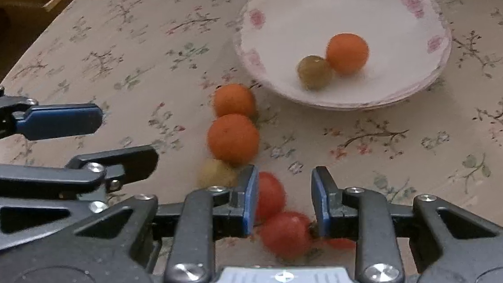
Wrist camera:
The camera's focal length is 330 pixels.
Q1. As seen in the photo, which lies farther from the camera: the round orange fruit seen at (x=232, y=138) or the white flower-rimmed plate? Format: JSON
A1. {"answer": "white flower-rimmed plate"}

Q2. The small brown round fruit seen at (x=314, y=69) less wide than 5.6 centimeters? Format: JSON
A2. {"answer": true}

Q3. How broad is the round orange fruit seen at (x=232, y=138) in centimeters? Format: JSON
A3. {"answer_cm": 3.6}

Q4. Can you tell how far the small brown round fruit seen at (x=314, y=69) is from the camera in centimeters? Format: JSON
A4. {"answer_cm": 24.7}

